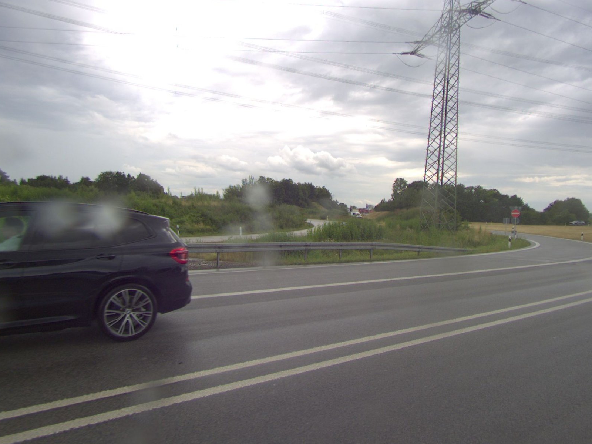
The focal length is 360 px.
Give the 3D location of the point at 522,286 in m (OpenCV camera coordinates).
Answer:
(5.73, 1.57, 9.57)

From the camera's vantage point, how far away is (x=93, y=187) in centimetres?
3733

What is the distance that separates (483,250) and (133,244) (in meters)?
23.1

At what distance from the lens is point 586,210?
3594cm

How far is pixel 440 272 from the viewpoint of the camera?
39.6ft

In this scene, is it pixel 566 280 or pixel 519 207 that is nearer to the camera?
pixel 566 280

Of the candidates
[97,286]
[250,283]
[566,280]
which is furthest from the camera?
[566,280]

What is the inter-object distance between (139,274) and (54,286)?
0.92 meters

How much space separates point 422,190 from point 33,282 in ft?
158

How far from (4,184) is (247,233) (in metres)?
38.7

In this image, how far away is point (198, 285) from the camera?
4.90 metres

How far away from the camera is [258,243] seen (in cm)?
573

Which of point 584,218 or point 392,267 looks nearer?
point 392,267

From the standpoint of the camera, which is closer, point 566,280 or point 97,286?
point 97,286

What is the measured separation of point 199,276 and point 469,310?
16.0ft

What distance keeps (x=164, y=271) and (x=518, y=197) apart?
4155 centimetres

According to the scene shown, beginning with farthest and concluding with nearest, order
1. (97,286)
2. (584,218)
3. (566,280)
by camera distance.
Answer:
(584,218), (566,280), (97,286)

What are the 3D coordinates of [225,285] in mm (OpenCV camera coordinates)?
(-1071, 928, 5484)

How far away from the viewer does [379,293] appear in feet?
26.3

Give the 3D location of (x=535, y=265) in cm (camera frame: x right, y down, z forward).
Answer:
(917, 162, 1453)

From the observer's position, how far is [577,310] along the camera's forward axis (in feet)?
22.7

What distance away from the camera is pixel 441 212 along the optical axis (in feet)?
190

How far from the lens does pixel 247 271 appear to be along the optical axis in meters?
5.51
